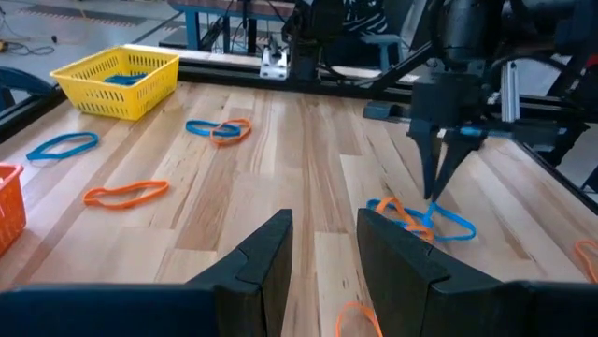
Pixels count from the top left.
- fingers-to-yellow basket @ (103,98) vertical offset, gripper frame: Up by 0.9 cm.
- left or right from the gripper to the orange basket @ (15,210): Left.
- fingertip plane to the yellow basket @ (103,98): 31.0 cm.
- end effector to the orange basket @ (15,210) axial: 12.2 cm.
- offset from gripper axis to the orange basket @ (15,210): Left by 24.4 cm; down by 5.8 cm.
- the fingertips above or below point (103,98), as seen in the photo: Below.
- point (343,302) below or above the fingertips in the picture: Below.
